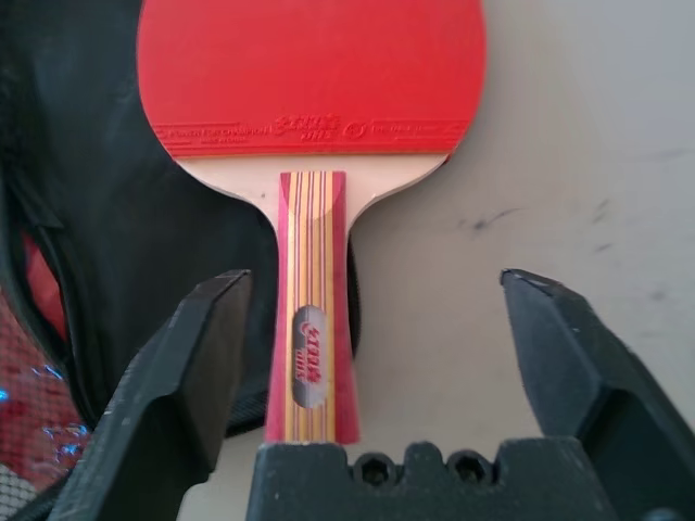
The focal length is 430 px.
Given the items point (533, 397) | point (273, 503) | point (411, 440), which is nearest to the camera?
point (273, 503)

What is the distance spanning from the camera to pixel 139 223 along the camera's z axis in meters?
0.20

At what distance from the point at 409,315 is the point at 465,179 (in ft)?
0.21

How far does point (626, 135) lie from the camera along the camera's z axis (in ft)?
0.58

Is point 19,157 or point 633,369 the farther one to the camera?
point 19,157

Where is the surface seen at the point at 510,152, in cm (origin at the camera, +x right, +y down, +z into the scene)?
(7.4, -4.7, 18.5)

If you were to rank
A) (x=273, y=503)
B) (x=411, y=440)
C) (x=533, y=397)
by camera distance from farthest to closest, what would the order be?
(x=411, y=440), (x=533, y=397), (x=273, y=503)

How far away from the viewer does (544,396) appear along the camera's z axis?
0.10 metres

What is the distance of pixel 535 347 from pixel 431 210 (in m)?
0.09

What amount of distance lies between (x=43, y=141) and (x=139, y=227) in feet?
0.21

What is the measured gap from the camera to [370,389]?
172 millimetres

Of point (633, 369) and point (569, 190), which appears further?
point (569, 190)

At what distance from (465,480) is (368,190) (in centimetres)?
12.2

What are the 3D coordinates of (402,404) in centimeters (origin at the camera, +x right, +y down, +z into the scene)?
(2.4, 5.7, 16.8)

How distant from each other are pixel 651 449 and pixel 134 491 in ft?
0.28

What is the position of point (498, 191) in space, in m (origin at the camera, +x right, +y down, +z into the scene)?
(0.068, -0.030, 0.182)

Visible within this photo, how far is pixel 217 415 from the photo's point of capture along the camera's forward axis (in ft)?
0.30

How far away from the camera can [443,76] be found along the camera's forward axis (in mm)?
175

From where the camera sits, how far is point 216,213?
0.638ft

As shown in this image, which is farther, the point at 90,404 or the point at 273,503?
the point at 90,404

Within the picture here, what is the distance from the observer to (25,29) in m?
0.21

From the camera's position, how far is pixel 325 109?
0.17 metres

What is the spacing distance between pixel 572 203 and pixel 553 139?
1.18 inches
